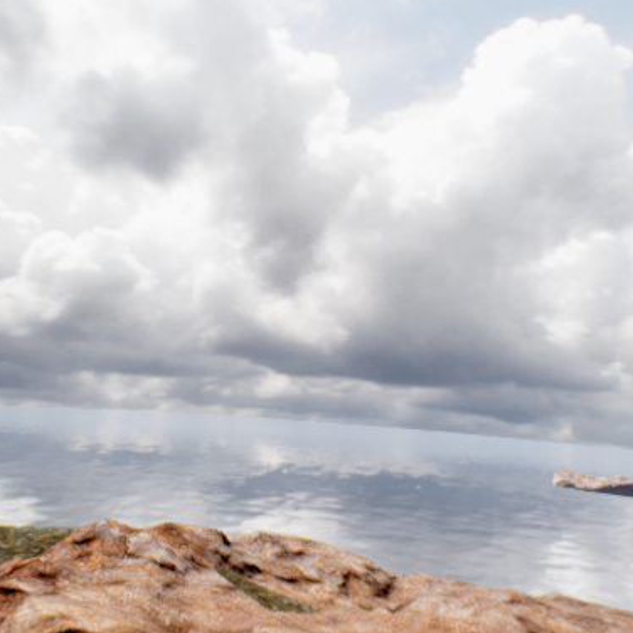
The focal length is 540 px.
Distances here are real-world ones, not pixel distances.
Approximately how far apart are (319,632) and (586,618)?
25066mm

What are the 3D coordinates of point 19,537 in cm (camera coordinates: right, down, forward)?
(-1727, 1298, 2977)

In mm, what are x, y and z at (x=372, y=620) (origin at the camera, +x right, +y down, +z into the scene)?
(3049, 18702, 34326)

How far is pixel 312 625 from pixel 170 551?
8698mm

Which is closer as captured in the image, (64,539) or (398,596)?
(64,539)

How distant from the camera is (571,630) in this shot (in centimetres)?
4018

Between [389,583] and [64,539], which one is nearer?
[64,539]

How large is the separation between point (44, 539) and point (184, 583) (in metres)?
10.2

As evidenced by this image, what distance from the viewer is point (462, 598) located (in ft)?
137

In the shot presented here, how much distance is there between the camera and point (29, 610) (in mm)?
17723

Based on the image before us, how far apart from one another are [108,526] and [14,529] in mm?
6893

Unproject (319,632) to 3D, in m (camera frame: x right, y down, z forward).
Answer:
(-0.18, 16.84, 29.46)

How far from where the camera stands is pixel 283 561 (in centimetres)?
3977

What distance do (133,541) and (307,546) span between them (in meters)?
20.7

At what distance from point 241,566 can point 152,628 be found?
50.8 feet

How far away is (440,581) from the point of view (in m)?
49.8

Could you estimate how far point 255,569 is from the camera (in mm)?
36351

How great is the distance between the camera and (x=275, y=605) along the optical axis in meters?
32.6

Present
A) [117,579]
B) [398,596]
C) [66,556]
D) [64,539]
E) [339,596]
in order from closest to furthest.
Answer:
[117,579], [66,556], [64,539], [339,596], [398,596]

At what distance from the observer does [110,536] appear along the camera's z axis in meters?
27.9

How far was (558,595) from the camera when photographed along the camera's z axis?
49.3 m

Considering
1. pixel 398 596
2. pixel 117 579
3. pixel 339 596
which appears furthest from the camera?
pixel 398 596

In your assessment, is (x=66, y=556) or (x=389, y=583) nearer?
(x=66, y=556)
